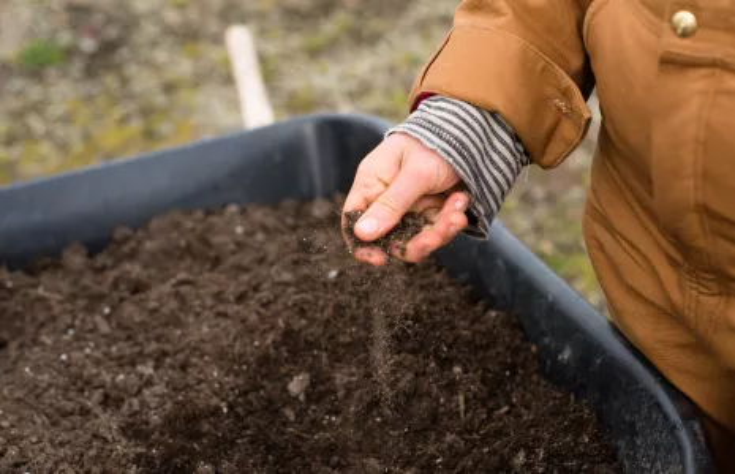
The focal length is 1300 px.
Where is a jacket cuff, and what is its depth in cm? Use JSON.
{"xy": [509, 89], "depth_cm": 74.2}
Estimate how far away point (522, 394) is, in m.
0.846
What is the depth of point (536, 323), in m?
0.854
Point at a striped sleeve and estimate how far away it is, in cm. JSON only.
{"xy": [471, 152], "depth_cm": 73.9}
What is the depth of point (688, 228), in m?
0.692
